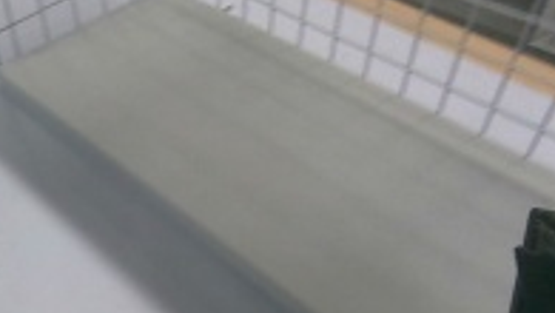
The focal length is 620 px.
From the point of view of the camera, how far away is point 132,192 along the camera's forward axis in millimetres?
332

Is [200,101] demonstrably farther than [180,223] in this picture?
Yes

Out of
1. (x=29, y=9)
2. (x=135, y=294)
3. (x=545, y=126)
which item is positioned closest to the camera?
(x=135, y=294)

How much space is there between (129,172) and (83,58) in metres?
0.113

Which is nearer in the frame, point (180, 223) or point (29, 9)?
point (180, 223)

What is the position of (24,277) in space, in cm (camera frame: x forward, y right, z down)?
(28.6, -12.4, 5.9)

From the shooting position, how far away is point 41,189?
0.329m

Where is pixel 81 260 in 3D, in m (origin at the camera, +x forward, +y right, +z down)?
(0.297, -0.098, 0.052)

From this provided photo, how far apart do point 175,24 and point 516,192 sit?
0.240 m

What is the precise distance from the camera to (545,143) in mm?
379

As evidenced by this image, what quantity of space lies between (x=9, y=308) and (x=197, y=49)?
209 millimetres

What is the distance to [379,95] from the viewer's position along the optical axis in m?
0.384

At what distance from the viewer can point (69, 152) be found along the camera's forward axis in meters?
0.352

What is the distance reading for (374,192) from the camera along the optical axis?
325 millimetres

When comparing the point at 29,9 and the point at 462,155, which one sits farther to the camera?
the point at 29,9

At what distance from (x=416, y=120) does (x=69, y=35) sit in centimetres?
23.4

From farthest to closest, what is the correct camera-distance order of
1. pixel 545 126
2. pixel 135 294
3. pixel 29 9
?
pixel 29 9
pixel 545 126
pixel 135 294

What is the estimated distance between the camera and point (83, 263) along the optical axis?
296 mm

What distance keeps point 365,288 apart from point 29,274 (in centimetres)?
16.0

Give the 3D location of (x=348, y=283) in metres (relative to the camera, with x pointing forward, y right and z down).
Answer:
(0.283, 0.031, 0.057)

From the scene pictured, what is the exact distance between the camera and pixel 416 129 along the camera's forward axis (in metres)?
0.363

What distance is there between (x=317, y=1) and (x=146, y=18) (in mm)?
132

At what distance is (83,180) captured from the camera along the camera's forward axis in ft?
1.104
